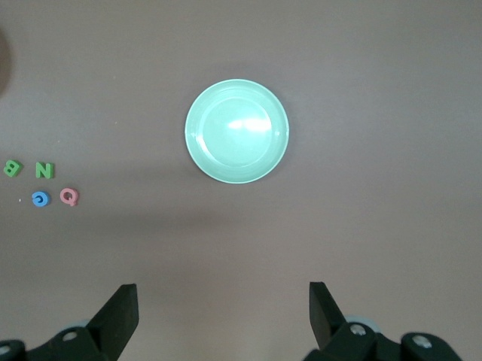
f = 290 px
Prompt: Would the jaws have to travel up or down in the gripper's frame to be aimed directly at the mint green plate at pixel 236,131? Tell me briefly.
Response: It's up.

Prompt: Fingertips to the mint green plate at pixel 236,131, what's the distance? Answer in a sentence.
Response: From the fingertips, the distance to the mint green plate at pixel 236,131 comes to 43.9 cm.

